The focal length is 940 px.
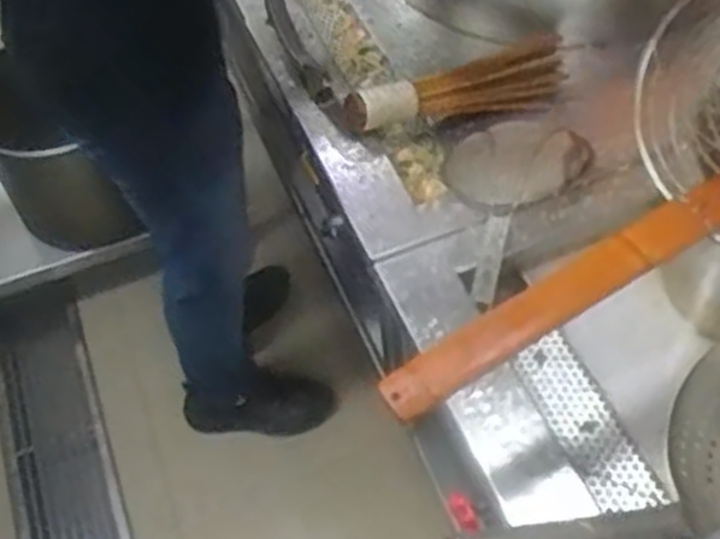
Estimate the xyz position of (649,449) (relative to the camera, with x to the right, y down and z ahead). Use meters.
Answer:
(0.275, 0.171, 0.908)

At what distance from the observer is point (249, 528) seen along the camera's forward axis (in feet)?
5.840

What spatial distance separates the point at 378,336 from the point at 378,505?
18.04 inches

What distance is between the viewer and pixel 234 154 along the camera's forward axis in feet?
4.265

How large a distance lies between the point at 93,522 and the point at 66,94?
2.736 feet

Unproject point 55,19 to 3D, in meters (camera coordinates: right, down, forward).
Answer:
(-0.388, -0.319, 1.179)

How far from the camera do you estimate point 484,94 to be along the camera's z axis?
1169 mm

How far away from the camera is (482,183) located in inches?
41.09

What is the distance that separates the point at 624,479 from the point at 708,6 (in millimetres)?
455

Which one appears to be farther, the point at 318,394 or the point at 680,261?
the point at 318,394

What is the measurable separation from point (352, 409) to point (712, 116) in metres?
0.994

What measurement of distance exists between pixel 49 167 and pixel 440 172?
2.795 ft

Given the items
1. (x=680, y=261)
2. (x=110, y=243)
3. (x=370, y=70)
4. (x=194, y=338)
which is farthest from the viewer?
(x=110, y=243)

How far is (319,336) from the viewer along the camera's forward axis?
1804mm

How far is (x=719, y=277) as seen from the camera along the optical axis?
0.961 metres

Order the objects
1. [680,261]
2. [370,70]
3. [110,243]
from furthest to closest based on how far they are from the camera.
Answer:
[110,243] > [370,70] > [680,261]

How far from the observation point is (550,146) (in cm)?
103.5

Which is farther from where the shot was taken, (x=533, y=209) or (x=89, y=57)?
(x=89, y=57)

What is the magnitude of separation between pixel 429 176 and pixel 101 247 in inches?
37.90

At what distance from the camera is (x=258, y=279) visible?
6.440 ft

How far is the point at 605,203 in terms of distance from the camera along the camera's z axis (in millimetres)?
1047

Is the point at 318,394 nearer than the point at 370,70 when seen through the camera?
No

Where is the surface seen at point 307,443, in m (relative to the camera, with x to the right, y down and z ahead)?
(-0.098, 0.326, 1.766)
